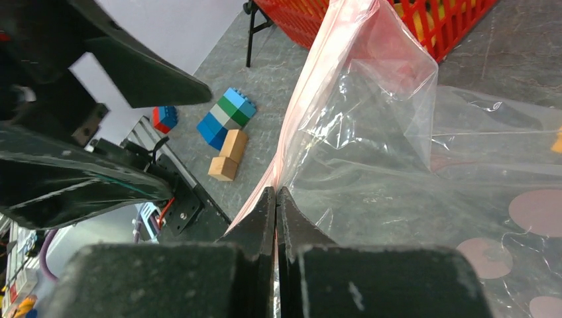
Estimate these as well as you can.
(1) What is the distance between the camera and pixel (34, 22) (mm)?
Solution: Around 171 mm.
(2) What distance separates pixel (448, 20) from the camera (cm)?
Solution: Roughly 28.9 cm.
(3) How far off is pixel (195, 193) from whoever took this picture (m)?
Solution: Roughly 0.488 m from the viewpoint.
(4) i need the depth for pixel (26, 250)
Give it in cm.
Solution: The depth is 76.9 cm.
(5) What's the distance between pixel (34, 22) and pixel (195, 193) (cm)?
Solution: About 34.6 cm.
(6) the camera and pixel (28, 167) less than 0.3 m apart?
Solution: yes
